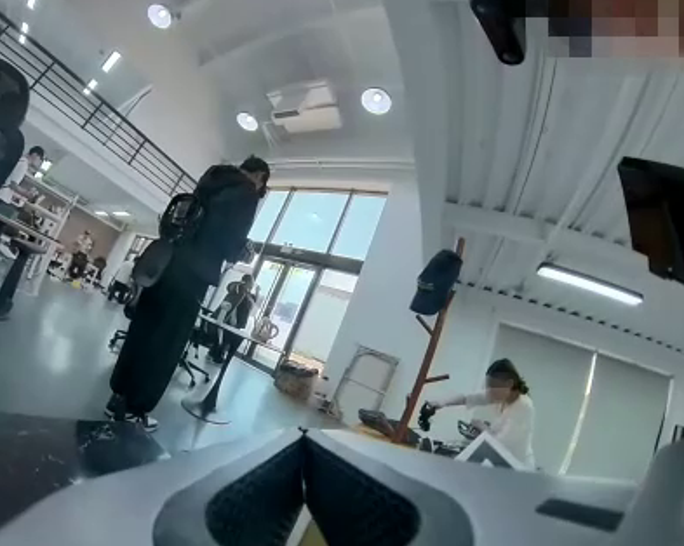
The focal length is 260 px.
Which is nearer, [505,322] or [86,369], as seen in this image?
[86,369]

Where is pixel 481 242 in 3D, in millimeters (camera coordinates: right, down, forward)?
(1636, -372, 2991)

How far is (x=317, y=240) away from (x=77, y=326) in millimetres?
4478

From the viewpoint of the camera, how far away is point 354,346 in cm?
429.8

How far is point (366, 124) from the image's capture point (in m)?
5.063

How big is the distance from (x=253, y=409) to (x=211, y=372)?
2.745 feet

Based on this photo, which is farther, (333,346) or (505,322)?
(333,346)

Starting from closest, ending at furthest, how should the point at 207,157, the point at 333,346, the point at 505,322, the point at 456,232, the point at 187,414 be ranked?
1. the point at 187,414
2. the point at 456,232
3. the point at 505,322
4. the point at 333,346
5. the point at 207,157

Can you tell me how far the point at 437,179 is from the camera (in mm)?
2143

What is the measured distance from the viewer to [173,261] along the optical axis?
3.895 feet

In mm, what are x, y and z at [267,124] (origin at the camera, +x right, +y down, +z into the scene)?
(-1634, -3496, 5563)

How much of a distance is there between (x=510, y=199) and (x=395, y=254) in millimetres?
2601

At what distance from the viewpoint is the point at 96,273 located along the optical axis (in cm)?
485.9

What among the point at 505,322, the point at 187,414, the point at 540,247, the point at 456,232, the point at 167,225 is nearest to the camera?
the point at 167,225

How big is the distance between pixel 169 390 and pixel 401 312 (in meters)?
3.499

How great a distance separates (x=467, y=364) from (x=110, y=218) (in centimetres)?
850.2

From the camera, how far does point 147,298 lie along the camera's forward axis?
113.9 centimetres

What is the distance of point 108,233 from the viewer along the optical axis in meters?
5.303

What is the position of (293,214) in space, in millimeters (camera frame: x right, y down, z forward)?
(-1131, -1397, 6106)

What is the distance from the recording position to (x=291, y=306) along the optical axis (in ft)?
17.144

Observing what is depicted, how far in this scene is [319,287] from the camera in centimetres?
524.7

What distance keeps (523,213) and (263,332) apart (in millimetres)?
2645
